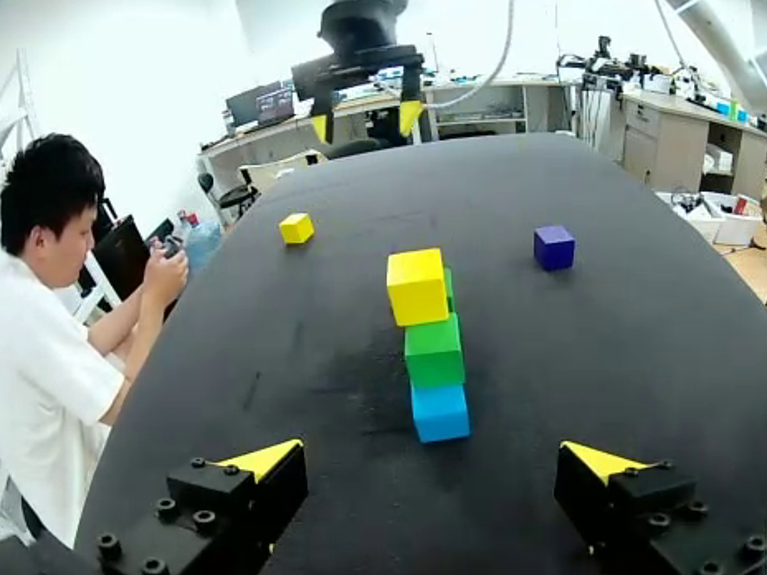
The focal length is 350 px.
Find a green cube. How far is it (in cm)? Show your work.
Position in the image: (433, 354)
Edge pixels: (430, 323), (437, 386)
Size in pixels = √((437 - 430)² + (386 - 323)²) = 63 px
Actual size ≈ 3.6 cm
Distance = focal length · actual size / size in pixels = 350 · 3.6 / 63 = 20.0 cm
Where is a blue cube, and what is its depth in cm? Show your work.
Position in the image: (440, 410)
Edge pixels: (413, 415), (467, 409)
Size in pixels = √((467 - 413)² + (415 - 409)²) = 54 px
Actual size ≈ 3.0 cm
Distance = focal length · actual size / size in pixels = 350 · 3.0 / 54 = 19.4 cm
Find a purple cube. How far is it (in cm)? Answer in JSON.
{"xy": [554, 245], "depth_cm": 29.7}
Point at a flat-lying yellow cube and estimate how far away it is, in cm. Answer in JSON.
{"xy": [298, 228], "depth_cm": 41.5}
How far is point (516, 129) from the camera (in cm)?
251.6
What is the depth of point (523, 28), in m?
2.015
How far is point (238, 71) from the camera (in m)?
2.279
